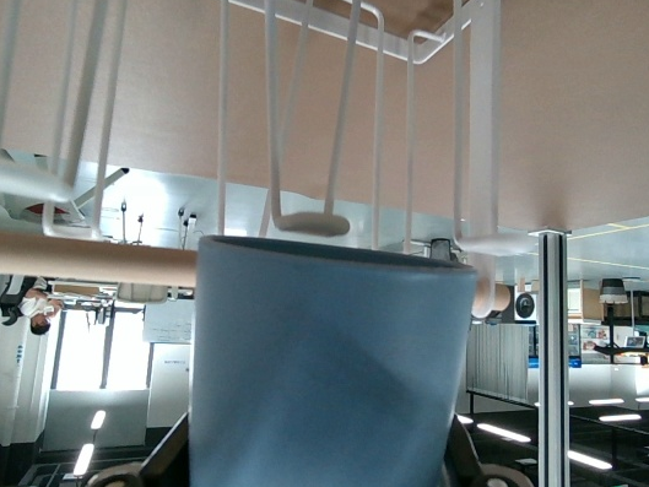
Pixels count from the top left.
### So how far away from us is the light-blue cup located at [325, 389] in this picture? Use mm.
about 97 mm

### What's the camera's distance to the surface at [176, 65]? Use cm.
about 35.1 cm

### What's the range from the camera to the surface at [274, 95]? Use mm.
about 277 mm

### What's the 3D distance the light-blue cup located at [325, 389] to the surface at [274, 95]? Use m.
about 0.216 m

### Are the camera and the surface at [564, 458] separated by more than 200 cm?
nope

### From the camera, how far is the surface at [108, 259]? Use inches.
about 6.4 in

